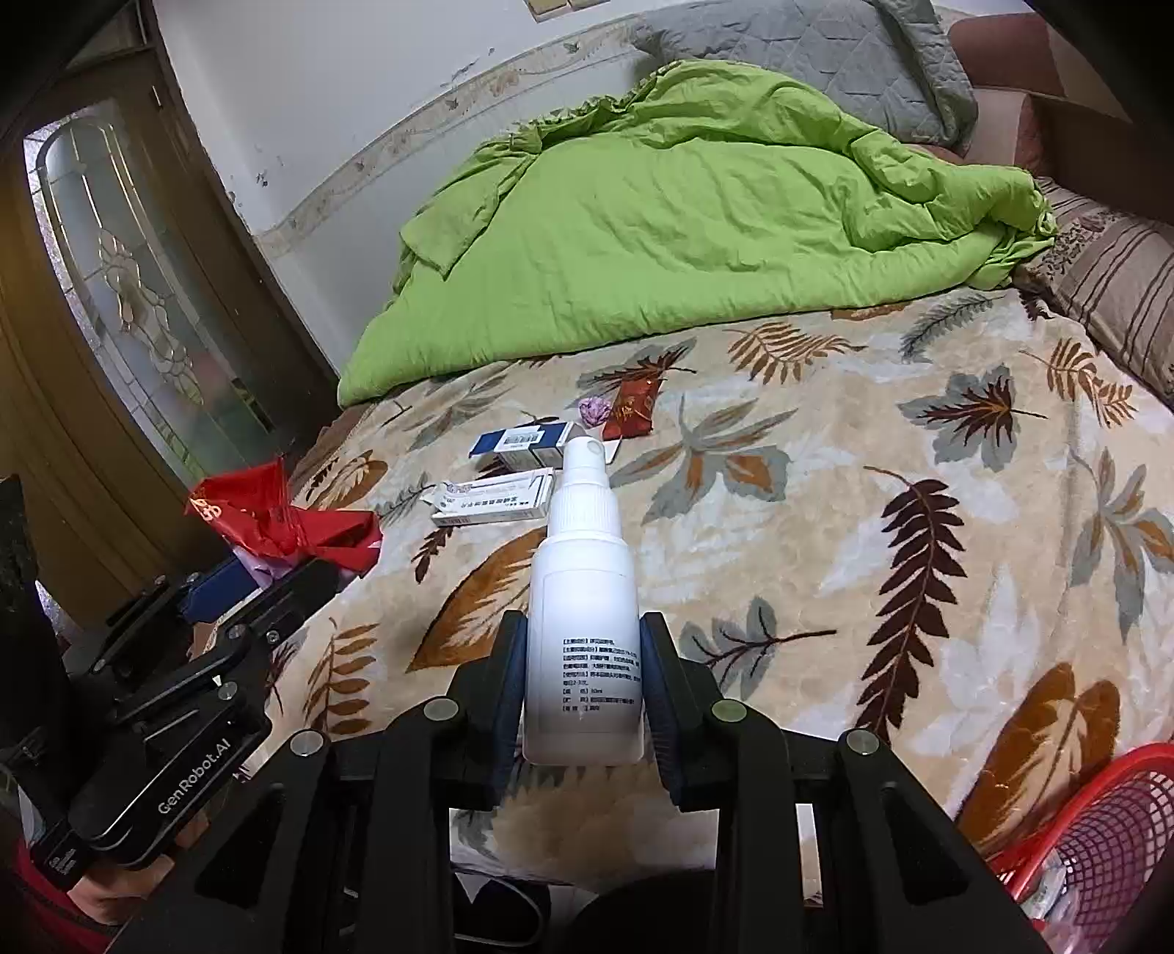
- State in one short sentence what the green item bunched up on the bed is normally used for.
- It is normally used to keep a person warm while sleeping.
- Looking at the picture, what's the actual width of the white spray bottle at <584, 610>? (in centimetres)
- 2.8 cm, roughly.
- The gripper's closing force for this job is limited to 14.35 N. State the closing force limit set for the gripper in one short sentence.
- The closing force limit is 14.35 N.
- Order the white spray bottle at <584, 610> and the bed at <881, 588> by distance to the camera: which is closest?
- The white spray bottle, I think.
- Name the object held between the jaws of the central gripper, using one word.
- Bottle
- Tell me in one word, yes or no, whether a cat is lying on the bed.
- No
